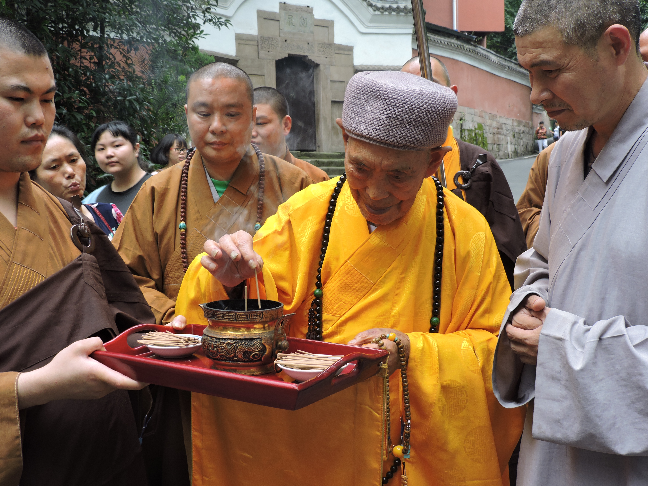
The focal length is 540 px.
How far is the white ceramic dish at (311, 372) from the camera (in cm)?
142.9
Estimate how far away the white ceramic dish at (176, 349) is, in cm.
167.3
